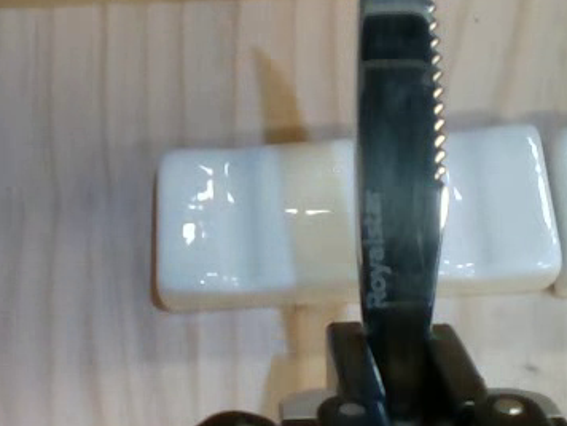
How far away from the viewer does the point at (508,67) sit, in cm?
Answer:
Somewhere near 28.6cm.
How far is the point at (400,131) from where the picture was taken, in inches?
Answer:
Approximately 6.4in.
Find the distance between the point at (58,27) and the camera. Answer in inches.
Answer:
That's 11.5in.
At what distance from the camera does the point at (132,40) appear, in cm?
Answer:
Around 29.2cm.
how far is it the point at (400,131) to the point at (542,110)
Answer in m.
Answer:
Just about 0.132m.
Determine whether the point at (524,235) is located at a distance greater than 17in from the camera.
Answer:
No.
